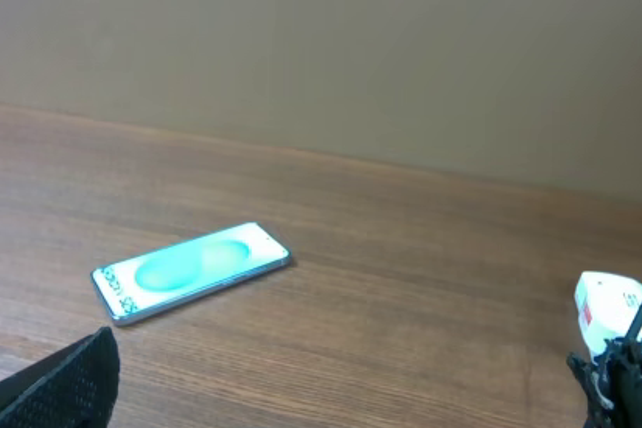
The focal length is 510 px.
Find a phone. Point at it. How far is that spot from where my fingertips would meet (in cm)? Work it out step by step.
Where the fingertips would meet: pixel (360, 361), depth ≈ 9.5 cm
Phone: pixel (160, 279), depth ≈ 38.6 cm
Forward = object depth − fingertip depth = 38.6 − 9.5 = 29.1 cm
Right of the fingertips ≈ -15.4 cm
Down from the fingertips ≈ 4.5 cm
Straight-line distance = √(forward² + right² + down²) = √(29.1² + (-15.4)² + 4.5²) = 33.2 cm
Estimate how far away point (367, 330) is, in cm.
36.6
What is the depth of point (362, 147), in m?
0.655
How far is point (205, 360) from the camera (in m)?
0.326
